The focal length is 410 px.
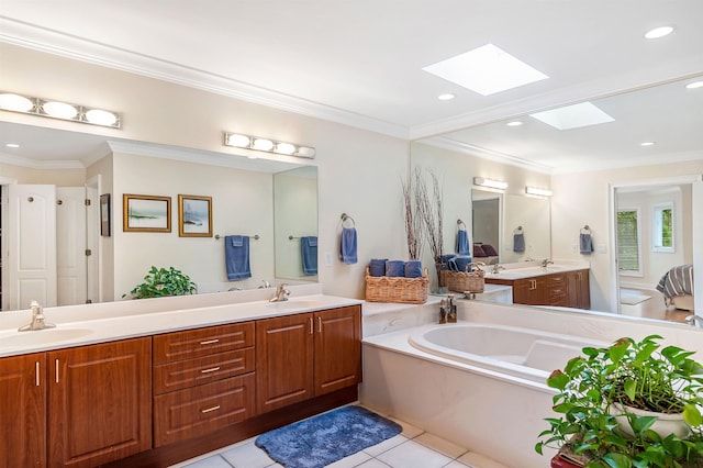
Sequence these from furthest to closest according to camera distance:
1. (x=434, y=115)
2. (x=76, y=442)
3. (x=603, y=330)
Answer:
1. (x=434, y=115)
2. (x=603, y=330)
3. (x=76, y=442)

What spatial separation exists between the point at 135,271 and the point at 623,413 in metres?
2.53

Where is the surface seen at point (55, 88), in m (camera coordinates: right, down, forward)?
(-1.65, -0.81, 2.26)

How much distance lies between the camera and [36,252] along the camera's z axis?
225 centimetres

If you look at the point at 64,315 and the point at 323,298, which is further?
the point at 323,298

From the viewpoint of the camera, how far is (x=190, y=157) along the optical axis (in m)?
2.77

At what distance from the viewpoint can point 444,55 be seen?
8.22ft

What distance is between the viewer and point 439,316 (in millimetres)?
3594

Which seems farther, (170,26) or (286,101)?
(286,101)

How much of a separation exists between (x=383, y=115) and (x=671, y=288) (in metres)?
2.52

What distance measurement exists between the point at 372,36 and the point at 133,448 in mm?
2505

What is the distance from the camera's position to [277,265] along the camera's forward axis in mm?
3180

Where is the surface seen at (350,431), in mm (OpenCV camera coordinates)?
(-4, 1297, 2672)

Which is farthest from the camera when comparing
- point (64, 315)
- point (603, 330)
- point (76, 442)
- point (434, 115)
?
point (434, 115)

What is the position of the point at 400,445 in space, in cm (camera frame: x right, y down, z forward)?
(30, 130, 249)

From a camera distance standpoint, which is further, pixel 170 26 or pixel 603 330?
pixel 603 330

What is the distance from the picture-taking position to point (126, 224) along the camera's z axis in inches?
98.0

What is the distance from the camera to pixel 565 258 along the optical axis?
3160 mm

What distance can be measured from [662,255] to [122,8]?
11.2ft

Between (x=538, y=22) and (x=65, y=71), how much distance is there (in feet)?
8.53

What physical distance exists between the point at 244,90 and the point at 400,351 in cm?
218

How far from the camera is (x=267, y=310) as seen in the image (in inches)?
106

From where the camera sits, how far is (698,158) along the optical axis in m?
2.52
